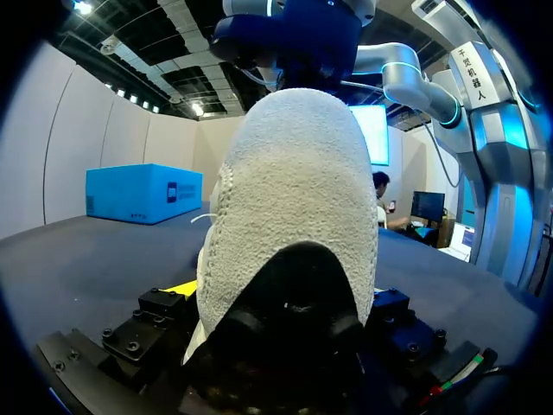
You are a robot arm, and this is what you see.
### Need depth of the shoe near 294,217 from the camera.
0.059 meters

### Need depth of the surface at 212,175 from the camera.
2.545 meters

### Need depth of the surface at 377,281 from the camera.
0.178 meters

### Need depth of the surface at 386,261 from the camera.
0.237 meters

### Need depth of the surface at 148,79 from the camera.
2.963 meters

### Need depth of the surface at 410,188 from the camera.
2.140 meters

